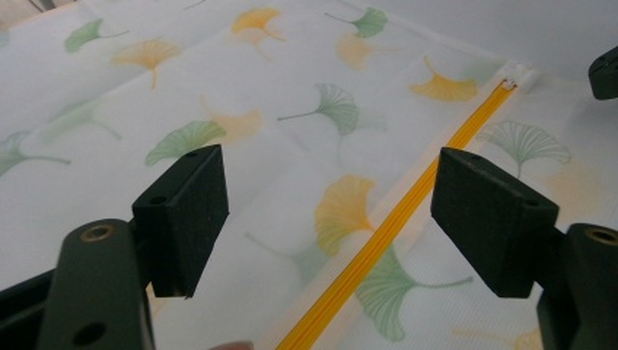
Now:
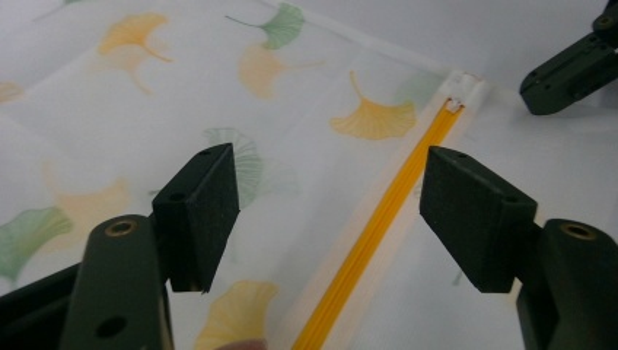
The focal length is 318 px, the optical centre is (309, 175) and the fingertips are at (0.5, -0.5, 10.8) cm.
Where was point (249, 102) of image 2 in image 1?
[347, 71]
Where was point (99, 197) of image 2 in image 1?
[242, 119]
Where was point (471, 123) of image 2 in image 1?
[523, 99]
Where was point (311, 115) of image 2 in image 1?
[395, 82]
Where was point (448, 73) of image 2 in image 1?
[504, 62]
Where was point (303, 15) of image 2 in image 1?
[386, 16]
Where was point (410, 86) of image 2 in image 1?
[472, 69]
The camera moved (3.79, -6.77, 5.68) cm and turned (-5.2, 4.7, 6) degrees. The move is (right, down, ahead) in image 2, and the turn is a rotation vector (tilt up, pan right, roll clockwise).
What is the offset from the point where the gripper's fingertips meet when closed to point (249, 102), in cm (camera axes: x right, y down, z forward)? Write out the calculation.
Match in image 1: (347, 71)
Lens distortion: small
Corrected for the turn = (347, 71) rotated by (5.2, -4.7, -6) degrees = (309, 36)
Shift in y = 36 - 102 = -66 px
Pixels from centre = 36 - 175 = -139 px
Depth = (focal length · move down - pixels from centre · move ahead) / shift = (318 · (-6.77) - (-139) · 5.68) / (-66) = (-2152.86 - (-789.52)) / (-66) = -1363.34 / (-66) = 20.7 cm
Right of the camera = (x - centre x) · depth / focal length = (249 - 309) · 20.7 / 318 = -3.9 cm
Down from the camera = (y - centre y) · depth / focal length = (102 - 175) · 20.7 / 318 = -4.8 cm
From the fingertips = (right, down, depth) - fingertips = (-3.9, -4.8, 20.7) - (0.5, -0.5, 10.8) = (-4.4, -4.3, 9.9) cm
Between the fingers? no
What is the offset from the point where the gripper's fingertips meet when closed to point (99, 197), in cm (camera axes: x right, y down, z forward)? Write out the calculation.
Match in image 1: (242, 119)
Lens distortion: small
Corrected for the turn = (242, 119) rotated by (5.2, -4.7, -6) degrees = (205, 96)
Shift in x = 205 - 99 = 106 px
Pixels from centre = 205 - 309 = -104 px
Depth = (focal length · move right - pixels from centre · move ahead) / shift = (318 · 3.79 - (-104) · 5.68) / 106 = (1205.22 - (-590.72)) / 106 = 1795.94 / 106 = 16.9 cm
Right of the camera = (x - centre x) · depth / focal length = (99 - 309) · 16.9 / 318 = -11.2 cm
Down from the camera = (y - centre y) · depth / focal length = (197 - 175) · 16.9 / 318 = 1.2 cm
From the fingertips = (right, down, depth) - fingertips = (-11.2, 1.2, 16.9) - (0.5, -0.5, 10.8) = (-11.7, 1.7, 6.1) cm
Between the fingers? no
